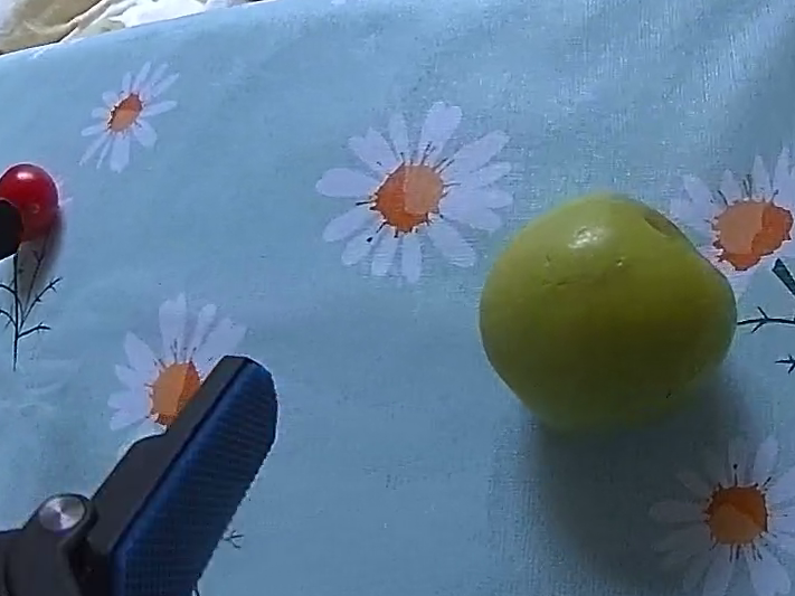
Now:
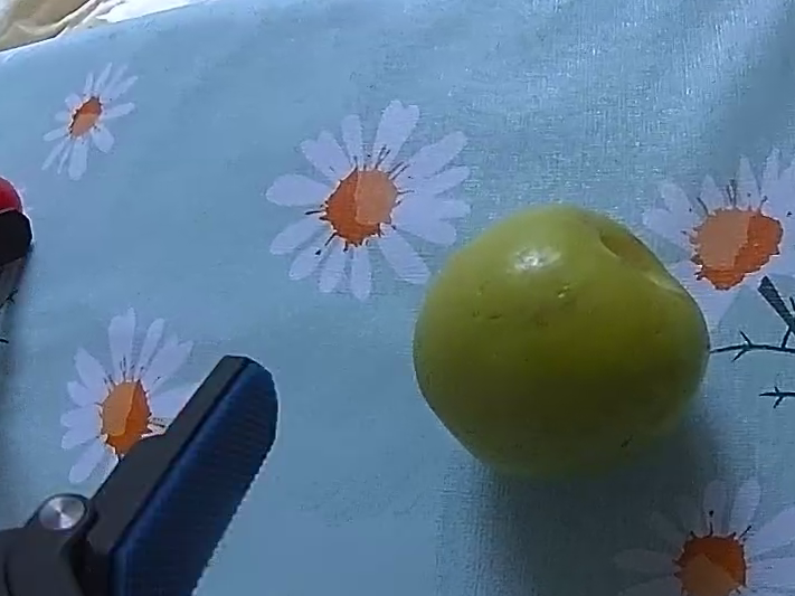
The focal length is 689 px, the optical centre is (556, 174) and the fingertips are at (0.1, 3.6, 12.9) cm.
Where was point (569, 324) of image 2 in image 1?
[623, 291]
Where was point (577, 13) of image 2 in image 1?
[605, 24]
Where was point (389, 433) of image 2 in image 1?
[439, 402]
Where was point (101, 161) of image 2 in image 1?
[143, 155]
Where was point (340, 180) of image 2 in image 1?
[388, 174]
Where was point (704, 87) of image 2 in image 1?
[722, 93]
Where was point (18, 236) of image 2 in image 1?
[58, 227]
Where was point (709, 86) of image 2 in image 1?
[726, 92]
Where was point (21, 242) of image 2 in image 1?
[61, 232]
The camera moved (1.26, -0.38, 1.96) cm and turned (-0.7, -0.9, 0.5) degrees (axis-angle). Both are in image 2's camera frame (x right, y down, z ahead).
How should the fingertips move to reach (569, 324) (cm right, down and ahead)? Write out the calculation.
Same point in image 1: (623, 291)
Lens distortion: small
Without the rotation = (623, 291) rotated by (0.7, 0.9, -0.5) degrees = (635, 282)
Disparity in x = 635 - 569 = 66 px
Pixels from centre = 635 - 556 = 79 px
Depth = (focal length * move right - pixels from centre * move ahead) / disparity = (689 * 1.26 - 79 * 1.96) / 66 = (868.14 - 154.84) / 66 = 713.3 / 66 = 10.8 cm
Right of the camera = (x - centre x) * depth / focal length = (569 - 556) * 10.8 / 689 = 0.2 cm
Down from the camera = (y - centre y) * depth / focal length = (324 - 174) * 10.8 / 689 = 2.4 cm
From the fingertips = (right, down, depth) - fingertips = (0.2, 2.4, 10.8) - (0.1, 3.6, 12.9) = (0.1, -1.2, -2.1) cm
Between the fingers? maybe
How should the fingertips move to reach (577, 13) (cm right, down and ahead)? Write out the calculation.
Same point in image 1: (605, 24)
Lens distortion: small
Without the rotation = (605, 24) rotated by (0.7, 0.9, -0.5) degrees = (615, 14)
Disparity in x = 615 - 577 = 38 px
Pixels from centre = 615 - 556 = 59 px
Depth = (focal length * move right - pixels from centre * move ahead) / disparity = (689 * 1.26 - 59 * 1.96) / 38 = (868.14 - 115.64) / 38 = 752.5 / 38 = 19.8 cm
Right of the camera = (x - centre x) * depth / focal length = (577 - 556) * 19.8 / 689 = 0.6 cm
Down from the camera = (y - centre y) * depth / focal length = (13 - 174) * 19.8 / 689 = -4.6 cm
From the fingertips = (right, down, depth) - fingertips = (0.6, -4.6, 19.8) - (0.1, 3.6, 12.9) = (0.5, -8.2, 6.9) cm
Between the fingers? no
